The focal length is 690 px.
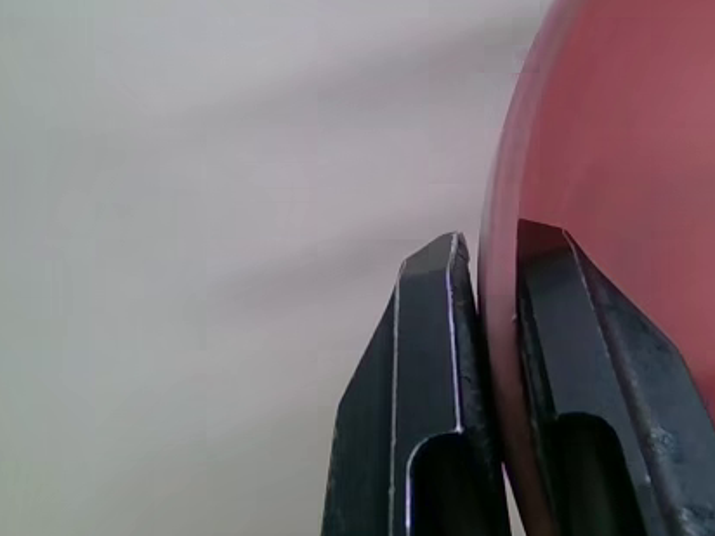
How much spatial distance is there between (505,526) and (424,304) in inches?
0.92

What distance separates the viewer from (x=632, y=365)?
0.065m

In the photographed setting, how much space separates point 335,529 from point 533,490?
0.020m

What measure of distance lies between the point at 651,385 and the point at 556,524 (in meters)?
0.016

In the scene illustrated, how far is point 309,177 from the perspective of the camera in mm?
179

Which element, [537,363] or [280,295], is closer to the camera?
[537,363]

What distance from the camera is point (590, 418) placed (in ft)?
0.202

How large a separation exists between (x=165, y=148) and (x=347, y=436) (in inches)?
4.98

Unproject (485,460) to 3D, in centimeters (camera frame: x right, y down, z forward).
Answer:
(1.2, 1.8, 6.5)

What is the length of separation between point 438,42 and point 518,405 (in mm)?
148

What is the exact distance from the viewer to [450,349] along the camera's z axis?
2.75 inches

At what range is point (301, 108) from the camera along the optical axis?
183mm

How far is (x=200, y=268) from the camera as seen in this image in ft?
0.554

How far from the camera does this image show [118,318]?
0.539 ft

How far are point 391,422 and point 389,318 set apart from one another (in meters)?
0.013

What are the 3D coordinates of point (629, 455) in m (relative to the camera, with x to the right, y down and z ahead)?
(0.024, 0.016, 0.059)

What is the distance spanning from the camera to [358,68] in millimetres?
189

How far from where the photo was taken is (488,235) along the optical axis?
0.249 ft

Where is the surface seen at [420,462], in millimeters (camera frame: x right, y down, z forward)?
(6, 18, 64)
